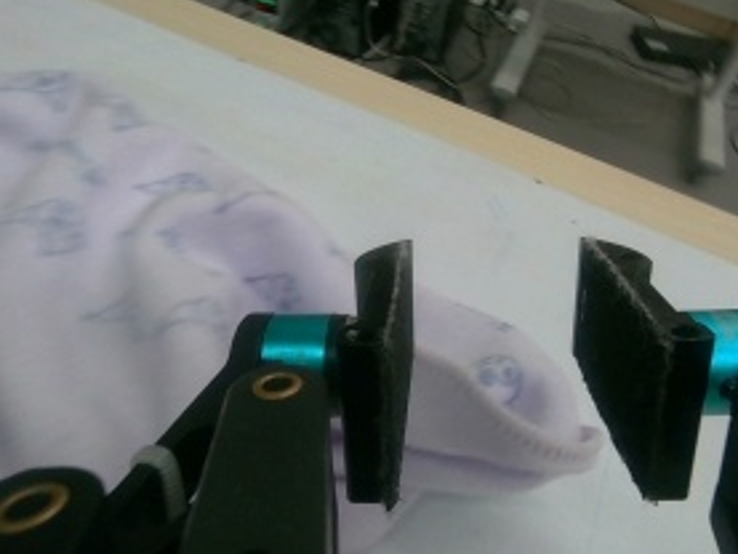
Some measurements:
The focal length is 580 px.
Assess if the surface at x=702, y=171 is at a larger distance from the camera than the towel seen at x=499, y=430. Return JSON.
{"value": true}

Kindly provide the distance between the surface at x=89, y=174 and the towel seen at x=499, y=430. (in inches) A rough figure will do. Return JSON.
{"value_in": 8}

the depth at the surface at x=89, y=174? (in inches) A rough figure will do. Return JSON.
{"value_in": 10}

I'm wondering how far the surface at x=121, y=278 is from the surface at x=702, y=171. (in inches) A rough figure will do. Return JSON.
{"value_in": 61}

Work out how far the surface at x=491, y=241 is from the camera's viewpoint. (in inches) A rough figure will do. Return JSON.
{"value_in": 11}

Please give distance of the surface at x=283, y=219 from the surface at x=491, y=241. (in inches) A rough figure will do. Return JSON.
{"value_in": 4}

